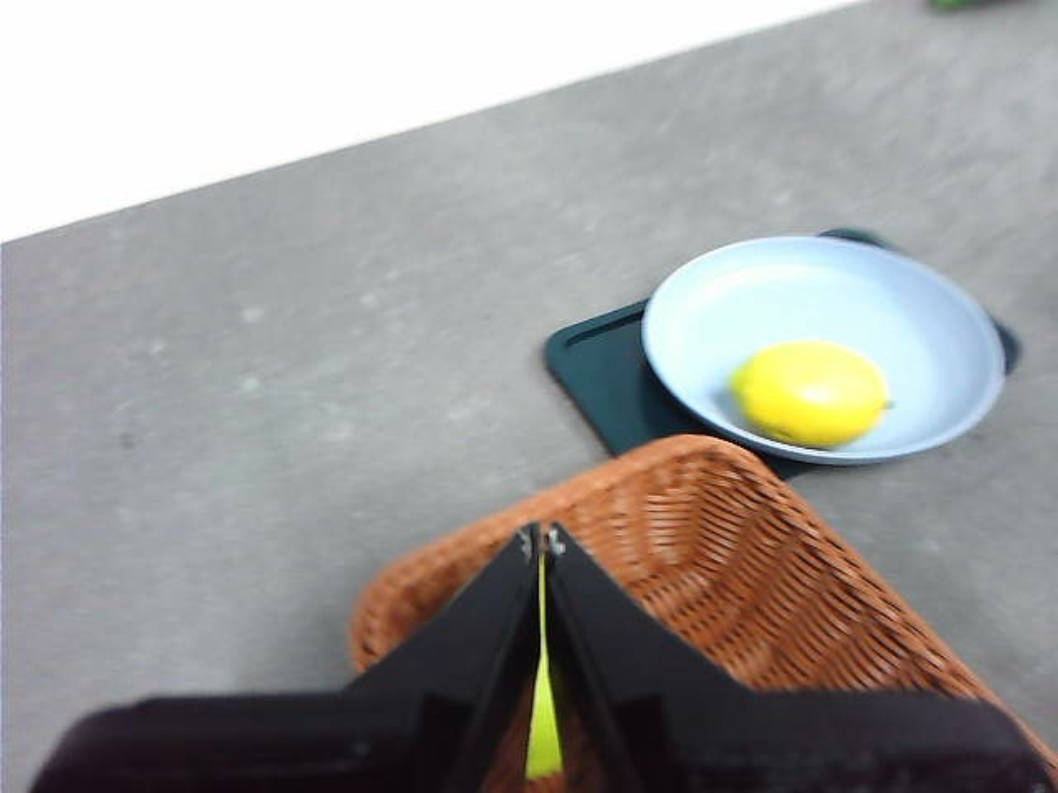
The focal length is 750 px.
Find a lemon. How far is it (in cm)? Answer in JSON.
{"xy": [817, 395], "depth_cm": 38.9}
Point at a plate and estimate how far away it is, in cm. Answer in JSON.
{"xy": [751, 296], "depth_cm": 52.8}
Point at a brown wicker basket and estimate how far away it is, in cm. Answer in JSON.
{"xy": [721, 552], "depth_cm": 36.1}
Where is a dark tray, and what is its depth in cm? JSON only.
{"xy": [597, 359], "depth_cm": 49.4}
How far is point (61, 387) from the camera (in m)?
0.500
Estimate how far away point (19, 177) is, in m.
0.599
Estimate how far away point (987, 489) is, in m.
0.413
